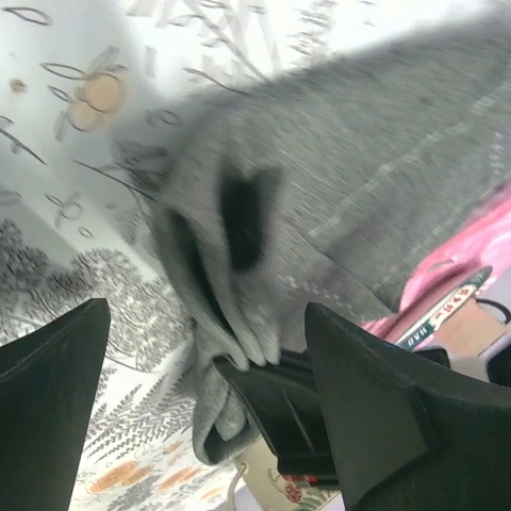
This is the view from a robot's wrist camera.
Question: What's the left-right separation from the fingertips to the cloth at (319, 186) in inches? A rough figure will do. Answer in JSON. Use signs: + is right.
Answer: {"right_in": 2}

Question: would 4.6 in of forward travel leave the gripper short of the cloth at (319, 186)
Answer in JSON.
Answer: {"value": false}

